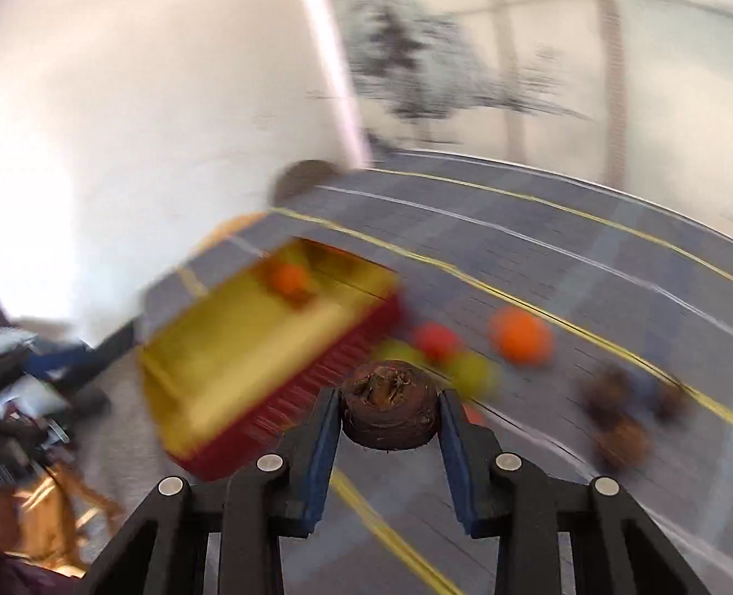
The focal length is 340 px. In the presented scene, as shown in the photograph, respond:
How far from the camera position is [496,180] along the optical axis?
0.525m

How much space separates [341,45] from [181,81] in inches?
32.80

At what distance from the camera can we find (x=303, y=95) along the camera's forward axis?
5.218 feet

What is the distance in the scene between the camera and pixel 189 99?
4.230 ft

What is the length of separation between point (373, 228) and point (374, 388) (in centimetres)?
38.7

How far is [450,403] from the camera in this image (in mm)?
99

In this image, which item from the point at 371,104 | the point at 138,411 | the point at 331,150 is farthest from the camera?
the point at 331,150

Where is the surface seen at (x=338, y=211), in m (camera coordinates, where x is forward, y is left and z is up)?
(0.550, 0.047, 0.142)

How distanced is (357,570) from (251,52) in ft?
6.313

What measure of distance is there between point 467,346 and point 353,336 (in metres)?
0.093

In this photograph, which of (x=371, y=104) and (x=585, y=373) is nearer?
(x=585, y=373)

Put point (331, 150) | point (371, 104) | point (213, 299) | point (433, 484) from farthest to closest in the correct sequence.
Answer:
1. point (331, 150)
2. point (371, 104)
3. point (213, 299)
4. point (433, 484)

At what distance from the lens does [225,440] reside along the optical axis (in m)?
0.204

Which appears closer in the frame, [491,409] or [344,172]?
[491,409]

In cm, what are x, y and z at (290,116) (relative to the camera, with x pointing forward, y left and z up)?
(160.9, 41.8, 97.2)

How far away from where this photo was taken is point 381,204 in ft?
1.744

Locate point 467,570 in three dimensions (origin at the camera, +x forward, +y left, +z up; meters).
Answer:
(0.135, -0.053, -0.149)

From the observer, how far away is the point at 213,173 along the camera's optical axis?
152.8cm

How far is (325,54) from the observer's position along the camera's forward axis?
1.516m

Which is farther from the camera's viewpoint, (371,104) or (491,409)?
(371,104)

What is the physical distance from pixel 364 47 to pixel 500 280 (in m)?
1.567

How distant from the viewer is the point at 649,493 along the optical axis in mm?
127

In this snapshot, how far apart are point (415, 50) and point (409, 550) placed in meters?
1.546
